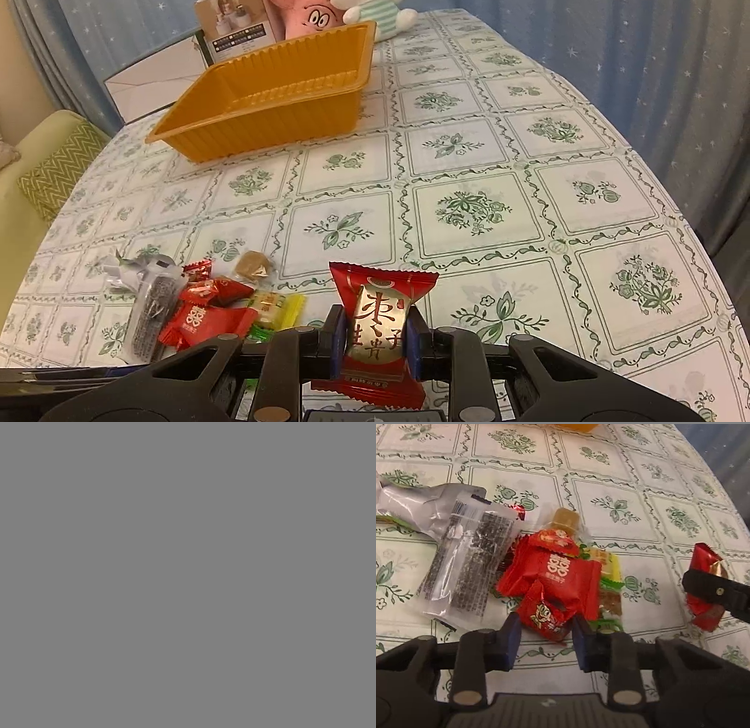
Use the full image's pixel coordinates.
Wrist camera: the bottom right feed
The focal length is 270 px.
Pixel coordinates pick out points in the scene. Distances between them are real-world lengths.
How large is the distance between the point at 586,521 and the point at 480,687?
196mm

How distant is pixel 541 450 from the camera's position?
0.892 feet

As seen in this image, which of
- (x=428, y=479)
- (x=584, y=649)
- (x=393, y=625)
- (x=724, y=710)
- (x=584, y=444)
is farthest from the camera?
(x=584, y=444)

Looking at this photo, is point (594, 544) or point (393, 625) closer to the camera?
point (393, 625)

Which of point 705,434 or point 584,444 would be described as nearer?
point 584,444

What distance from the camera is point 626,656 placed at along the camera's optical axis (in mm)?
85

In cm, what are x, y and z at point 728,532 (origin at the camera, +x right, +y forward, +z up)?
(23.5, 33.4, 5.7)

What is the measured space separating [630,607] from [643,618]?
0.014 metres

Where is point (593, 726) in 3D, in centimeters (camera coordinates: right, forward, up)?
(0.7, 5.4, -3.4)

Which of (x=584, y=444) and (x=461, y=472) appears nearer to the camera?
(x=461, y=472)

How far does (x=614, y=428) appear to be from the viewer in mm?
363

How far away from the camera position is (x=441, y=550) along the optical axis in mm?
152

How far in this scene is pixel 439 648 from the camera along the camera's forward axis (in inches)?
3.59

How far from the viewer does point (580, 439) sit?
311 millimetres

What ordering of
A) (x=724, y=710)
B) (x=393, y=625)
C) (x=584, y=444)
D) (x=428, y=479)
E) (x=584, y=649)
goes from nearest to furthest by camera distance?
(x=724, y=710)
(x=584, y=649)
(x=393, y=625)
(x=428, y=479)
(x=584, y=444)

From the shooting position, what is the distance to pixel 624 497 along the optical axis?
0.280 metres

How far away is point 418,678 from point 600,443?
0.335 metres

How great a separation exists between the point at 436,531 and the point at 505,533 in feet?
0.153

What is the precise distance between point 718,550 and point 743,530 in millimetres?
111

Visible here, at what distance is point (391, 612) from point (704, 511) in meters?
0.373

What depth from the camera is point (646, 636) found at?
0.204 metres

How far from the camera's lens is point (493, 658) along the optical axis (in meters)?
0.094

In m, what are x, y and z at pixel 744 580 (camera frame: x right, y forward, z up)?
(0.231, 0.293, -0.010)
